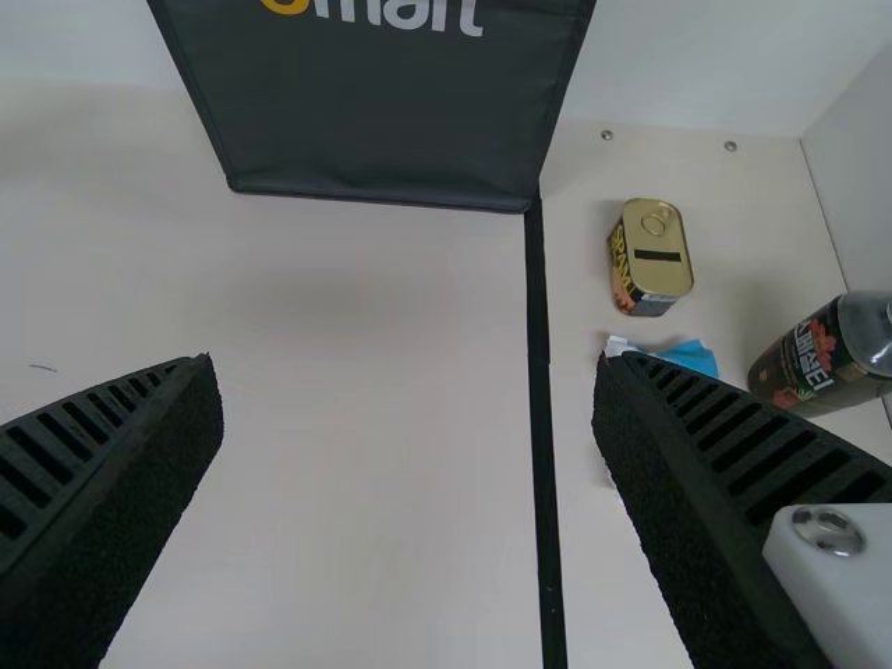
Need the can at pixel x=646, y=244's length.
106 millimeters

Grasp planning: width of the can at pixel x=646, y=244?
64 millimeters

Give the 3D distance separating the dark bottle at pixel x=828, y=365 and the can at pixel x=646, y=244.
168 millimeters

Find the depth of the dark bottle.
383 millimeters

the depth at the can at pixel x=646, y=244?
476 millimeters

